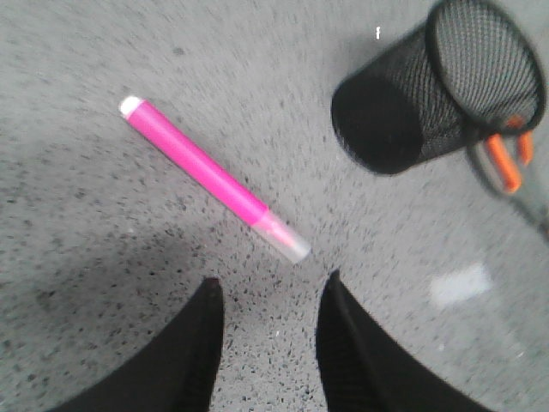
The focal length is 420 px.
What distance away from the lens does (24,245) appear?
19.9cm

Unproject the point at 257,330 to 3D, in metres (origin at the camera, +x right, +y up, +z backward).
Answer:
(-0.010, -0.079, -0.238)

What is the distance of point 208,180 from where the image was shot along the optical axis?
0.231m

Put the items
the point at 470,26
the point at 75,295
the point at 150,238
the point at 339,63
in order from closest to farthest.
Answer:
1. the point at 75,295
2. the point at 150,238
3. the point at 470,26
4. the point at 339,63

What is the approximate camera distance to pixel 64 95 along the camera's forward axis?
22.2 cm

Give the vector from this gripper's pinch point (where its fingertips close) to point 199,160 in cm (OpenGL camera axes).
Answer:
(-4.1, 4.8, -11.3)

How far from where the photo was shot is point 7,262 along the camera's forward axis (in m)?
0.195

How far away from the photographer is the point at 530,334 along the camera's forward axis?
329mm

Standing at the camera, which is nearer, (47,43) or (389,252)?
(47,43)

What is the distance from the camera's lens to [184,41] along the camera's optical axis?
26.0 cm

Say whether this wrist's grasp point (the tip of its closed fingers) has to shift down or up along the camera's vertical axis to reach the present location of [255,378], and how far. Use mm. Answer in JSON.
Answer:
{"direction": "down", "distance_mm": 70}

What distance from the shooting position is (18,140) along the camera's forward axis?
8.19 inches

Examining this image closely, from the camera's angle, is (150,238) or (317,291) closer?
(150,238)

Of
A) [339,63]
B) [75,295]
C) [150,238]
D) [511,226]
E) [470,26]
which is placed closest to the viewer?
[75,295]

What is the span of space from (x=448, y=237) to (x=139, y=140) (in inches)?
8.98

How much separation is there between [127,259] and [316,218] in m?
0.116

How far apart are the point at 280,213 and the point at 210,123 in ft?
0.228

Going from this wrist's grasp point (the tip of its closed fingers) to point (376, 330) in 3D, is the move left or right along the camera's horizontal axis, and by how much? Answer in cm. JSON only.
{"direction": "right", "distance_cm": 2.1}

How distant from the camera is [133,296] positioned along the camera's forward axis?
21.4 centimetres

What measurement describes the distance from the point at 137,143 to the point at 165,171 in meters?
0.021

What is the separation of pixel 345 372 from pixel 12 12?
235mm

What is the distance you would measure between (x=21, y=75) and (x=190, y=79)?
0.088 m

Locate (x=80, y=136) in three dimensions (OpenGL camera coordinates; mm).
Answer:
(-101, 27, -221)

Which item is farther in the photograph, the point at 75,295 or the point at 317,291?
the point at 317,291

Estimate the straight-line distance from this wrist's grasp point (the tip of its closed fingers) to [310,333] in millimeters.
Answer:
146

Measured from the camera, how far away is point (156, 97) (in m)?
0.244

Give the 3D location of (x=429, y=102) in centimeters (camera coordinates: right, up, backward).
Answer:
(7.8, 4.4, -21.4)
